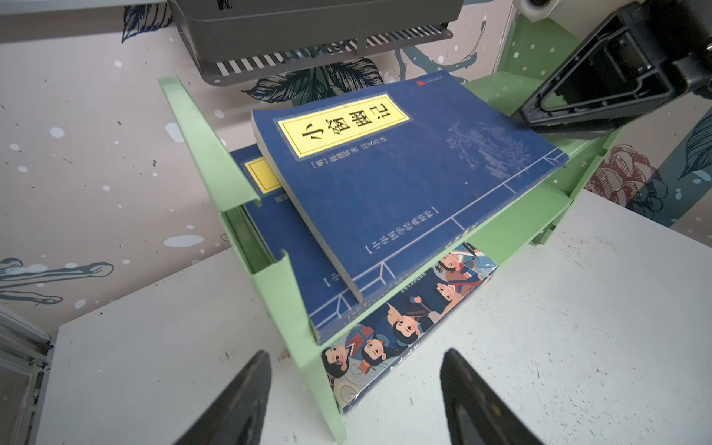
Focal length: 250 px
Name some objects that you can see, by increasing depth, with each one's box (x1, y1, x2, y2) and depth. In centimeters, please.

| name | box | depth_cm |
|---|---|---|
| dark gray plastic basket | [168, 0, 462, 86] | 25.4 |
| green metal shelf | [159, 17, 617, 444] | 40.3 |

